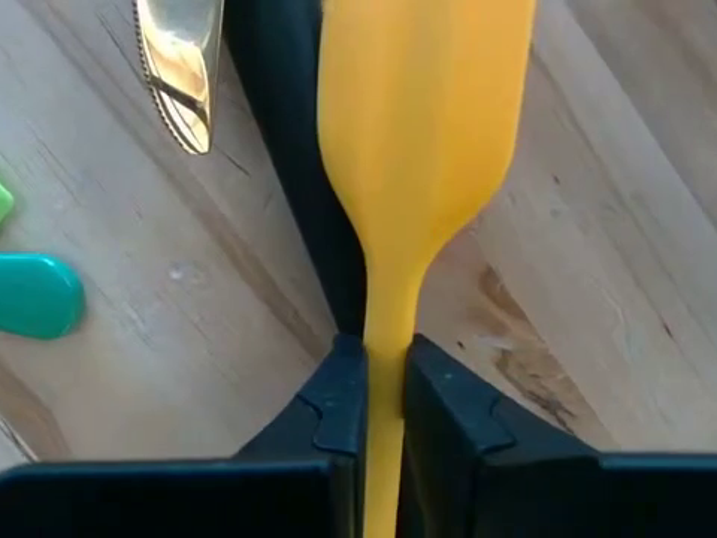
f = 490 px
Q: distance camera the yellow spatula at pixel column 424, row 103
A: Depth: 0.090 meters.
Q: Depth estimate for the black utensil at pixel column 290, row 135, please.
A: About 0.107 meters from the camera.
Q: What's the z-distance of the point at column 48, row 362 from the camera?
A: Approximately 0.126 meters.
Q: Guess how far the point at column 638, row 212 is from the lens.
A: Around 0.106 meters.
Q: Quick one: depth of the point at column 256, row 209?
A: Close to 0.113 meters.
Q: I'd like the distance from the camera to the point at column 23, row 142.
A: Approximately 0.115 meters.
